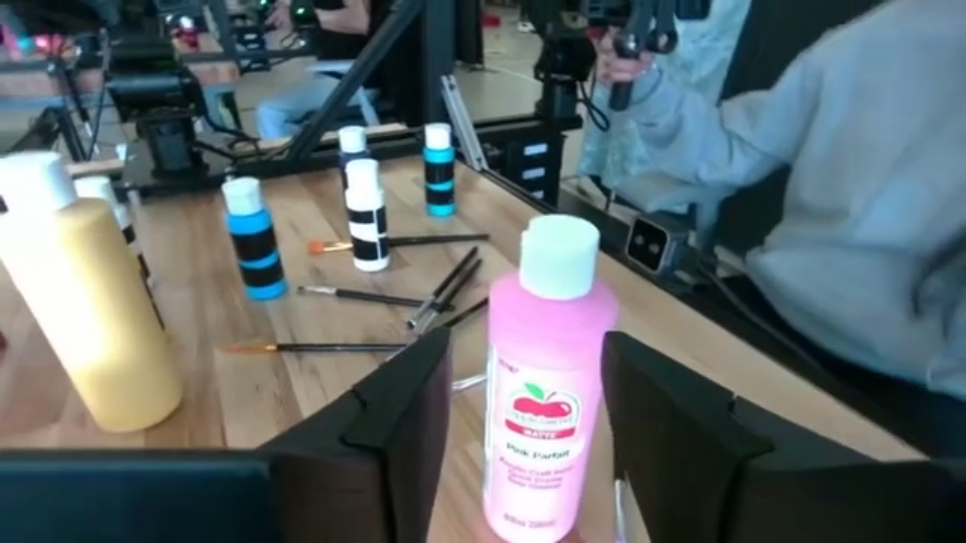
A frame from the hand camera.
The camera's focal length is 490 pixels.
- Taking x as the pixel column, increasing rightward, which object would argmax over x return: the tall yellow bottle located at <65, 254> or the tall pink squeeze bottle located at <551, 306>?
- the tall pink squeeze bottle
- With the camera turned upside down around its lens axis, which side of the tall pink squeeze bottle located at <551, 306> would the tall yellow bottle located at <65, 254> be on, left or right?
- right
